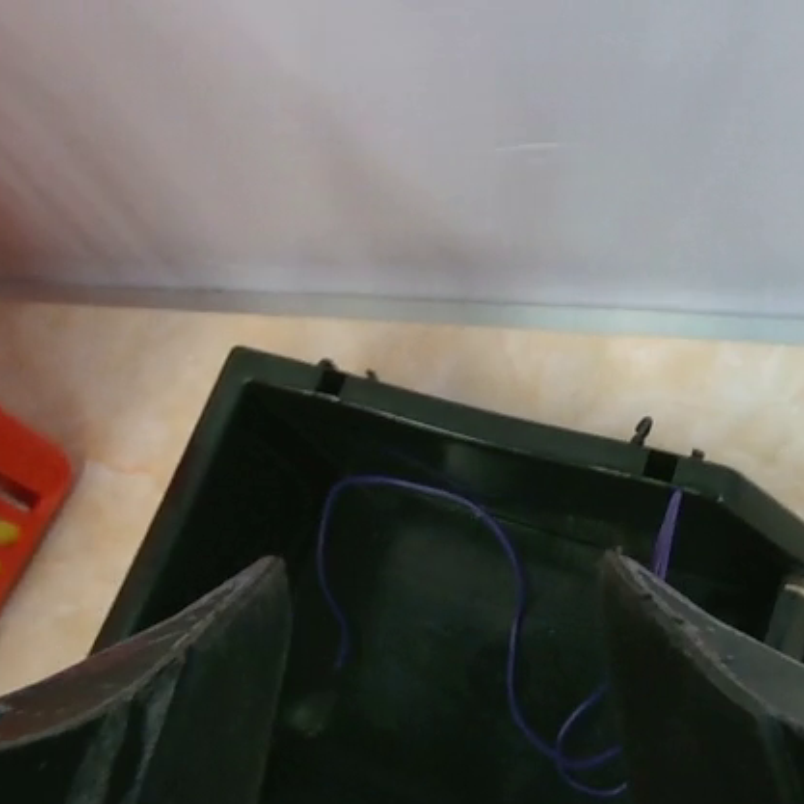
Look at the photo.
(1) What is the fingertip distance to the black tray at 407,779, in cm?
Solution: 12.1 centimetres
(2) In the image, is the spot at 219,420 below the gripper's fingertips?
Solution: no
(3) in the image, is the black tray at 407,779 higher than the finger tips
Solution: no
